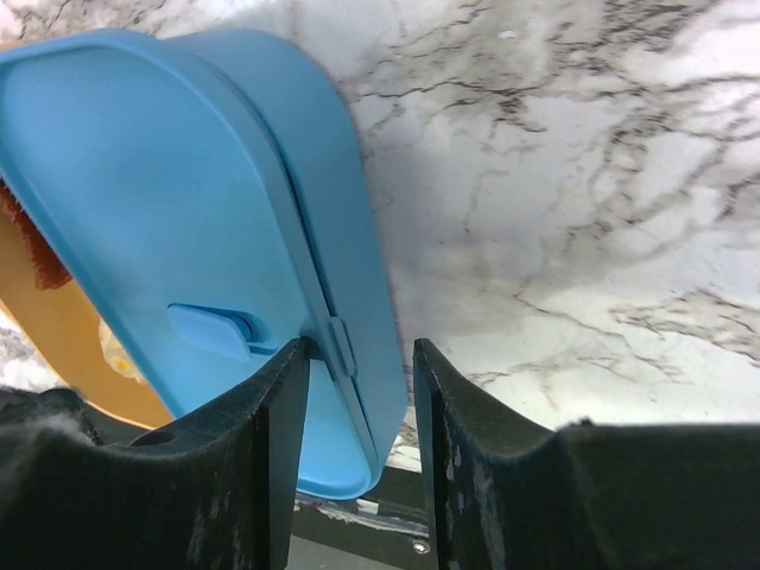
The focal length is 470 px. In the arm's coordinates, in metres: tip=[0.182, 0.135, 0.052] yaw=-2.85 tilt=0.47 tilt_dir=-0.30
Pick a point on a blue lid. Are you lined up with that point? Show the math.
Blue lid: pixel (194, 187)
Going straight down, the gripper lands at: (410, 279)
Offset right in the picture ≈ -0.045 m
Offset up in the picture ≈ 0.053 m
Picture right, in the arm's axes = (cos(yaw), sin(yaw)) = (cos(-2.85), sin(-2.85)) = (-0.958, -0.287)
Picture up, in the arm's axes = (-sin(yaw), cos(yaw)) = (0.287, -0.958)
Move = offset right · picture right + offset up · picture up = -0.045 · (-0.958, -0.287) + 0.053 · (0.287, -0.958) = (0.058, -0.038) m
Goal = tip + move = (0.182, 0.135) + (0.058, -0.038) = (0.240, 0.097) m
Length of the move = √(0.058² + (-0.038)²) = 0.069 m
Lined up (within 0.02 m)? 0.069 ≥ 0.02, so no
